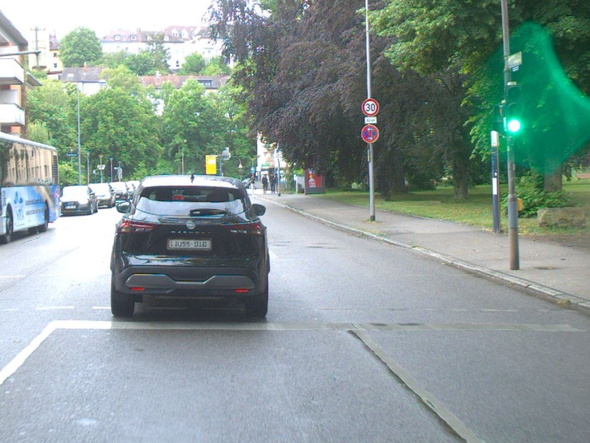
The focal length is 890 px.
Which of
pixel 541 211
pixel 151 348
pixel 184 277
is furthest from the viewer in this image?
pixel 541 211

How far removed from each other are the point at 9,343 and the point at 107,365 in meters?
1.40

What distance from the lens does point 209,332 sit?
9334mm

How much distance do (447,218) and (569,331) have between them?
772 inches

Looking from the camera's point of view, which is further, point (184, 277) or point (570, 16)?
point (570, 16)

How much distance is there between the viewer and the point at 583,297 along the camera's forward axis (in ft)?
40.4

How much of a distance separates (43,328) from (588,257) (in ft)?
37.1

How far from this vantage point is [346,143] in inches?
2272

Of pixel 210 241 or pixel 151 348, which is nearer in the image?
pixel 151 348

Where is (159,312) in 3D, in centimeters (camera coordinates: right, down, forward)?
(-149, 95, 974)

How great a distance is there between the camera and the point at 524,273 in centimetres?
1490

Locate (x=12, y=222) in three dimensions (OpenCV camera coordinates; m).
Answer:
(-7.89, 0.03, 24.40)

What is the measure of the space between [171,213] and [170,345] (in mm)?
1351

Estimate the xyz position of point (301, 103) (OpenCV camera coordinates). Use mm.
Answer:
(300, -5885, 46649)

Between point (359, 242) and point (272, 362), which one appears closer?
point (272, 362)

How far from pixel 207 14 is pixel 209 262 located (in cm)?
4814

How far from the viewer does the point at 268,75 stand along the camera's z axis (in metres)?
56.1

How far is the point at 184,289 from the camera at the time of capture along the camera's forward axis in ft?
30.9

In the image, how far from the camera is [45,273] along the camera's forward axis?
14.9 metres

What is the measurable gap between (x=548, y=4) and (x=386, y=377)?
2111 cm

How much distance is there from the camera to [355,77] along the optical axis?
3508cm

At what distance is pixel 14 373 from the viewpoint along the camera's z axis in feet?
23.5

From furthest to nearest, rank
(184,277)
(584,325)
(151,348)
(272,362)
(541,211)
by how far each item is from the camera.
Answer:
(541,211) → (584,325) → (184,277) → (151,348) → (272,362)
